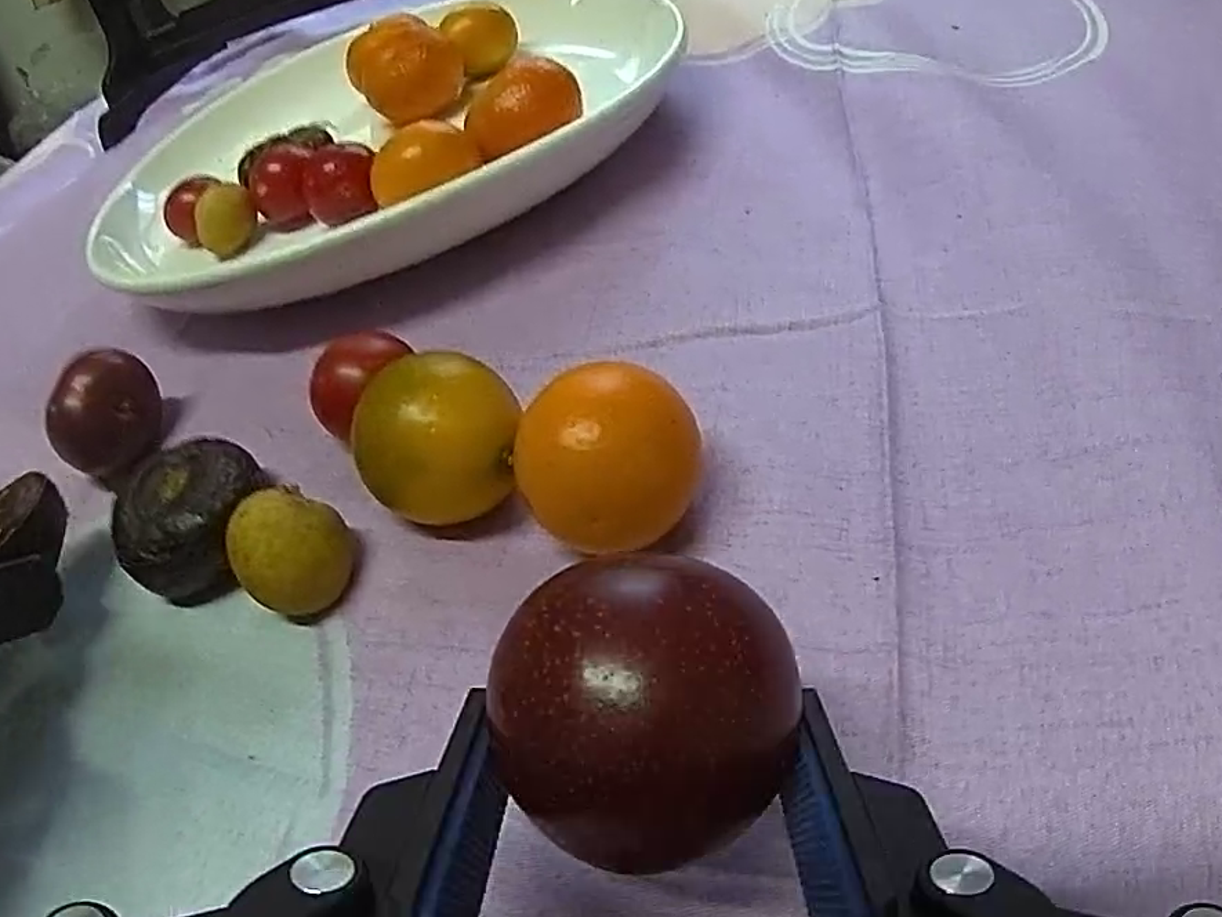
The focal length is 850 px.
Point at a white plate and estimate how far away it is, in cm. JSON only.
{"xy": [613, 33], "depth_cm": 33.2}
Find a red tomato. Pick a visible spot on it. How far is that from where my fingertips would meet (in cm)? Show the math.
Where the fingertips would meet: pixel (652, 732), depth: about 12.9 cm
Red tomato: pixel (345, 363), depth: about 20.3 cm
Forward = object depth - fingertip depth = 20.3 - 12.9 = 7.4 cm
Right of the fingertips: about -7.6 cm
Down from the fingertips: about -7.0 cm
Total distance = sqrt(forward^2 + right^2 + down^2) = sqrt(7.4^2 + (-7.6)^2 + (-7.0)^2) = 12.7 cm
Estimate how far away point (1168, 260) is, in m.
0.19
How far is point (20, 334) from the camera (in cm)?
32.1
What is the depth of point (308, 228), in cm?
28.9
